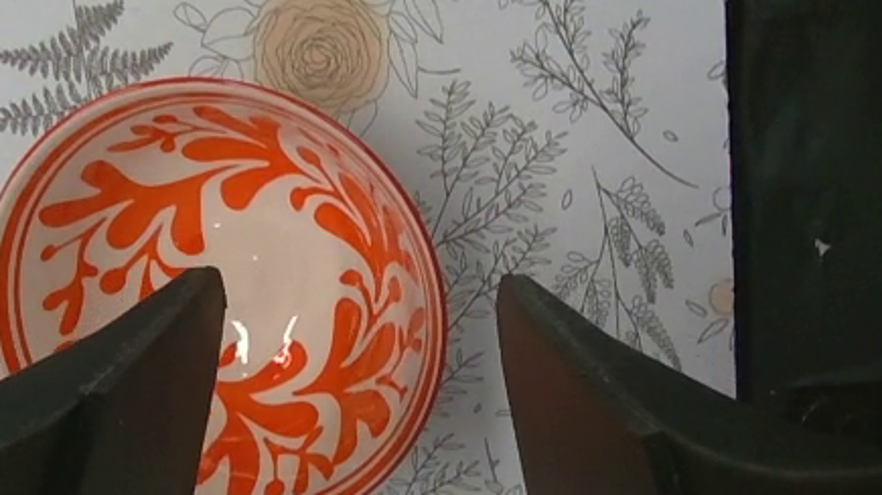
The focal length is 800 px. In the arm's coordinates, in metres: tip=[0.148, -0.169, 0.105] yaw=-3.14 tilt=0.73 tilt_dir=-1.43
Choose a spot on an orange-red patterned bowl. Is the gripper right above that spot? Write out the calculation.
Orange-red patterned bowl: pixel (284, 309)
Where the gripper would land: (385, 236)
Gap right in the image: about -0.031 m
Gap up in the image: about -0.028 m
Image right, in the arm's axes = (cos(yaw), sin(yaw)) = (cos(-3.14), sin(-3.14)) = (-1.000, -0.002)
Image up, in the arm's axes = (-sin(yaw), cos(yaw)) = (0.002, -1.000)
Move = gap right * image right + gap up * image up = -0.031 * (-1.000, -0.002) + (-0.028) * (0.002, -1.000) = (0.031, 0.028) m
Goal = tip + move = (0.148, -0.169) + (0.031, 0.028) = (0.179, -0.141) m
Distance to move = sqrt(0.031^2 + 0.028^2) = 0.042 m
Lined up (within 0.02 m)? 0.042 >= 0.02, so no
